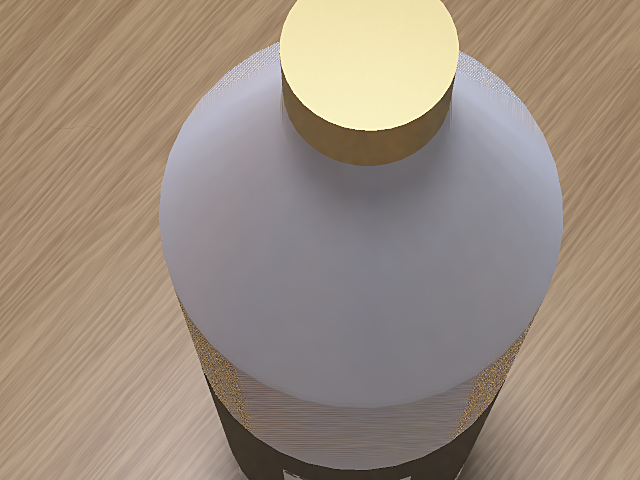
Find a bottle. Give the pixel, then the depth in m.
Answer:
[359,243], 0.275 m

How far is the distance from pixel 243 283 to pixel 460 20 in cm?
32.2

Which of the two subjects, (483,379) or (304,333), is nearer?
(304,333)

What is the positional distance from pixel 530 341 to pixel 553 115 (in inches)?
3.64

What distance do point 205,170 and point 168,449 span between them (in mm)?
257

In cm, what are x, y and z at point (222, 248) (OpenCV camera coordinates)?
(-2.0, 0.2, 29.6)

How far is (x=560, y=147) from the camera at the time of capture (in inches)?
22.66

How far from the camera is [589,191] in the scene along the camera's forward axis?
0.570m

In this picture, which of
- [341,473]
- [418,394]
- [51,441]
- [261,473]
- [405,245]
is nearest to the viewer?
[405,245]

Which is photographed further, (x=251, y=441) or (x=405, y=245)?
(x=251, y=441)

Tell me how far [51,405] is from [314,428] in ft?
0.758

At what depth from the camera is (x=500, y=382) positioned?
1.190 ft

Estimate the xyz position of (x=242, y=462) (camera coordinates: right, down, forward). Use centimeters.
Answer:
(-2.4, 7.0, 46.6)

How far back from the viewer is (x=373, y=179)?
26.2 cm

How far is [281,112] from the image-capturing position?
0.267 m

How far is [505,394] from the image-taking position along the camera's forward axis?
21.43 inches

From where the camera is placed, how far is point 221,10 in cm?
59.6

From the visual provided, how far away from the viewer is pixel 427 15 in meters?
0.248
